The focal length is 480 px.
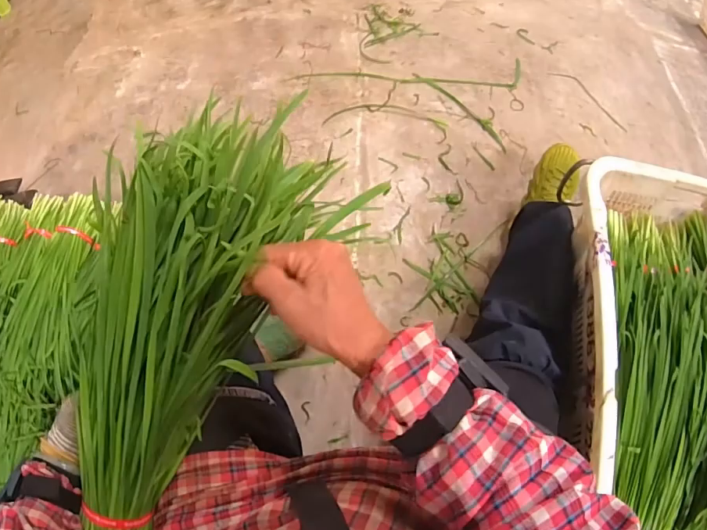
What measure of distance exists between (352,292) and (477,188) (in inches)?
31.18

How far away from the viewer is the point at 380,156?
3.609ft

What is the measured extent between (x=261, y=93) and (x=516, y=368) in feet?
3.201

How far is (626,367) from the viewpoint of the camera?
550 mm

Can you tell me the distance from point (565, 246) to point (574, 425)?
302 millimetres

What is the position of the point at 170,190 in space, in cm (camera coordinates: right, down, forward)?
(-14.5, -6.2, 36.5)

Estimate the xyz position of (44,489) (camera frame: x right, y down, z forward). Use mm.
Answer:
(-274, 206, 335)

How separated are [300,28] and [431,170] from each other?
663mm

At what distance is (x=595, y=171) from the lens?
616 millimetres

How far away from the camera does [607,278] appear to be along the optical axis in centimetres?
55.9

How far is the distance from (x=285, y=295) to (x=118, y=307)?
0.136 m

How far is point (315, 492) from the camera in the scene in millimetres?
353

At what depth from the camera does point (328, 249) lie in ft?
1.117

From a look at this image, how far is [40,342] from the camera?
708 millimetres

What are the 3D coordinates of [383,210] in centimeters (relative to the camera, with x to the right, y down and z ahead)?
(6.5, -11.5, 100.9)

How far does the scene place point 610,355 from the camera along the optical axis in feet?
1.695

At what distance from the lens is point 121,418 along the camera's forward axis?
32.9 centimetres
